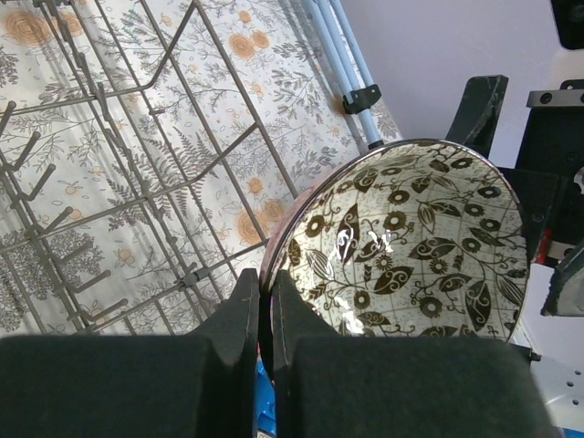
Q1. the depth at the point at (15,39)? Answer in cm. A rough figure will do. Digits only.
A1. 38

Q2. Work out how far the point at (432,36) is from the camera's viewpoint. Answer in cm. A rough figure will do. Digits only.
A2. 68

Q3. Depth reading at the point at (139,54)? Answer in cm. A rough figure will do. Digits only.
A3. 45

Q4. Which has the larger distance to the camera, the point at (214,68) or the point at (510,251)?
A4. point at (214,68)

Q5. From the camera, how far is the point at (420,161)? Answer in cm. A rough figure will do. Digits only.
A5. 16

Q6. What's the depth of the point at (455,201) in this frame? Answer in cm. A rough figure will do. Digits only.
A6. 17

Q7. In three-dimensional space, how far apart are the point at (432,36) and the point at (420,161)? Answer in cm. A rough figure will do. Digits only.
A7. 63

